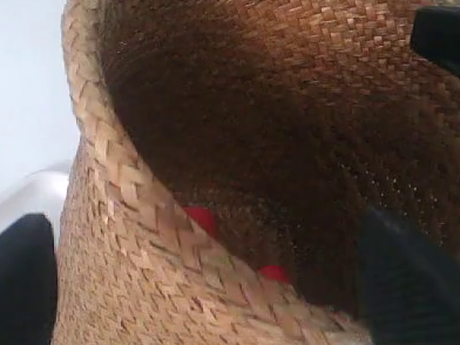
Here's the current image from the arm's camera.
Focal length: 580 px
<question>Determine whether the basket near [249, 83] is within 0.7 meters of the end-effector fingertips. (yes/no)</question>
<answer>Yes</answer>
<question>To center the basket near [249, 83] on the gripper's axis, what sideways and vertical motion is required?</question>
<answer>0.033 meters right; 0.057 meters down</answer>
